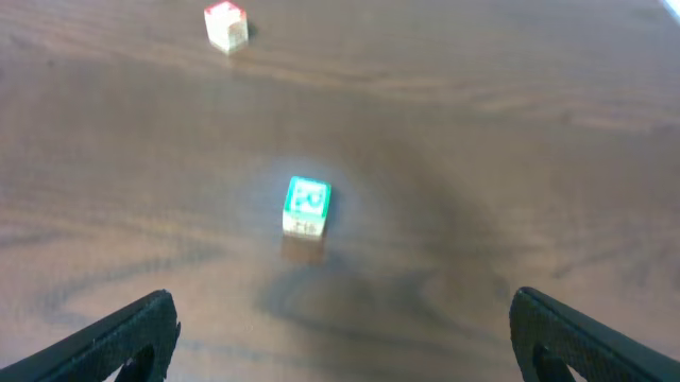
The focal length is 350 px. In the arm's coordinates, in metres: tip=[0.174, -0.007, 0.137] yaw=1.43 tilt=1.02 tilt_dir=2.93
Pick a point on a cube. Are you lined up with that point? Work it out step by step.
Cube: pixel (308, 197)
Where the gripper would land if lowered vertically: (308, 372)
Offset right in the picture ~ -0.007 m
Offset up in the picture ~ 0.108 m
Picture right, in the arm's axes = (cos(yaw), sin(yaw)) = (cos(1.43), sin(1.43)) = (0.140, 0.990)
Picture up, in the arm's axes = (-sin(yaw), cos(yaw)) = (-0.990, 0.140)
Move = offset right * picture right + offset up * picture up = -0.007 * (0.140, 0.990) + 0.108 * (-0.990, 0.140) = (-0.108, 0.008) m
Goal = tip + move = (0.174, -0.007) + (-0.108, 0.008) = (0.066, 0.001) m
Distance to move = sqrt((-0.108)**2 + 0.008**2) = 0.108 m
Lined up (within 0.02 m)? 0.108 >= 0.02, so no
